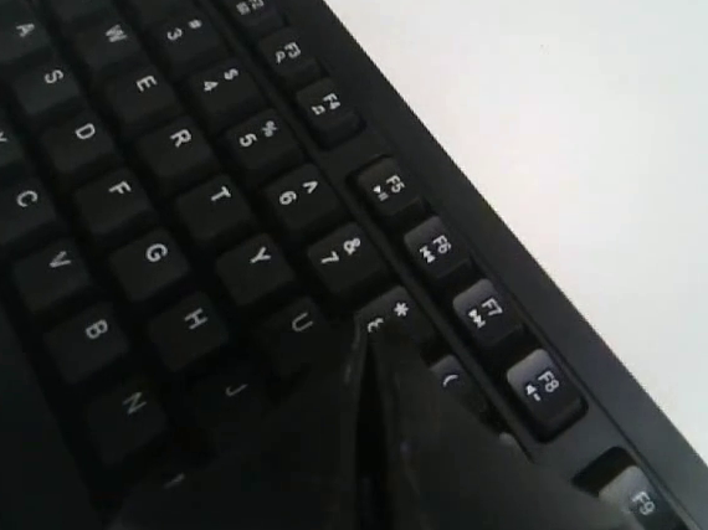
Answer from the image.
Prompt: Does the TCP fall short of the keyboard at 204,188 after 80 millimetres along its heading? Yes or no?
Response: no

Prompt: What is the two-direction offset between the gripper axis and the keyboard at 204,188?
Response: 38 millimetres left, 32 millimetres up

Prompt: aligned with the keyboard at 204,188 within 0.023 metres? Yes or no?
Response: no

